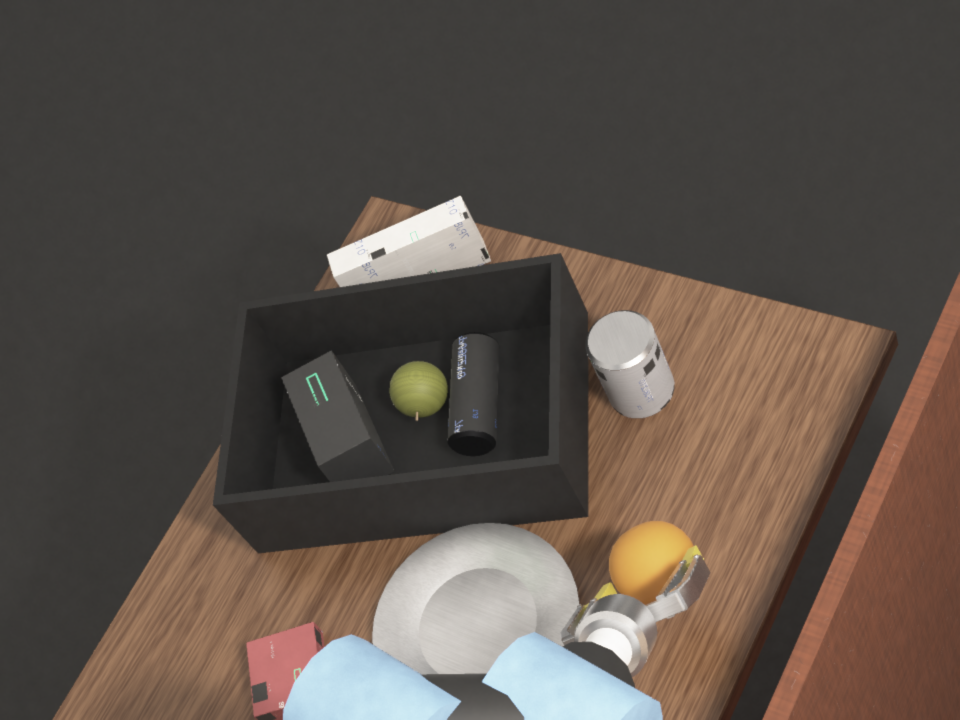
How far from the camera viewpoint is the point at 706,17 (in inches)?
117.60

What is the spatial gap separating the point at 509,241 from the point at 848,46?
109.0 centimetres

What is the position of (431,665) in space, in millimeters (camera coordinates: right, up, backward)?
(-50, -316, -1752)

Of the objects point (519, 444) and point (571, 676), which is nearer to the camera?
point (571, 676)

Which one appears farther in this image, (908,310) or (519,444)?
(908,310)

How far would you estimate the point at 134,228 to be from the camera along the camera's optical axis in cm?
314.0

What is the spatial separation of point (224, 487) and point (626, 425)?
0.44 metres

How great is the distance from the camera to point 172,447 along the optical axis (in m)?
2.84

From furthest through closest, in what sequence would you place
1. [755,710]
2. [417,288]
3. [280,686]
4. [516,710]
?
[755,710], [417,288], [280,686], [516,710]

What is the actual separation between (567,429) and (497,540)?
0.15 meters

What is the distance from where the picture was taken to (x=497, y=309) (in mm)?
1913

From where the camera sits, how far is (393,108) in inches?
122.09

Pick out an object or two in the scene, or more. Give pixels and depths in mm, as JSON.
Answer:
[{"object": "box", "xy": [280, 666], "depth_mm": 1778}]

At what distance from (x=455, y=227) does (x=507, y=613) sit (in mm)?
461

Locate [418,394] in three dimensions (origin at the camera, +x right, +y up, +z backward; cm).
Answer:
(-6.8, -3.8, -187.1)

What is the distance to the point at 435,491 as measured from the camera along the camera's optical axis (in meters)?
1.76

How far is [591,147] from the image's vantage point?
114.55 inches

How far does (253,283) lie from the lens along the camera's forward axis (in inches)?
117.29
